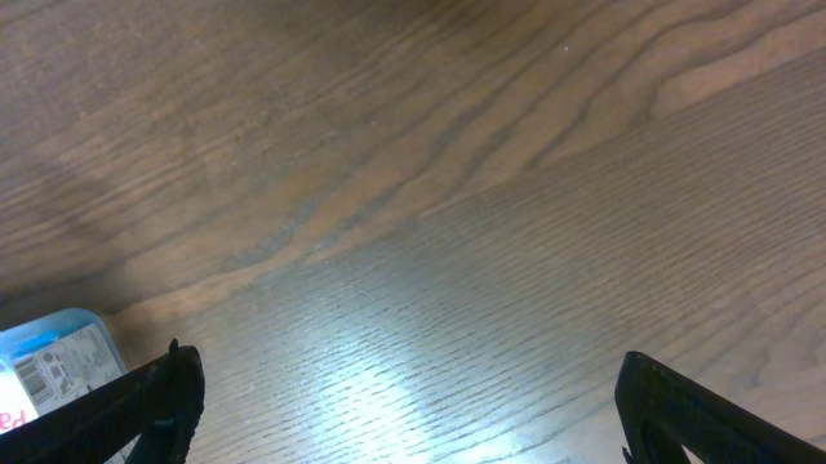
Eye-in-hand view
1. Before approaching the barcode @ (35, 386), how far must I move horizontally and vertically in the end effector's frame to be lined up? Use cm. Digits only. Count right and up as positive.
-18.7, -8.5
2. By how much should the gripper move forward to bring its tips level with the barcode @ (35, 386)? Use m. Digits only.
0.083
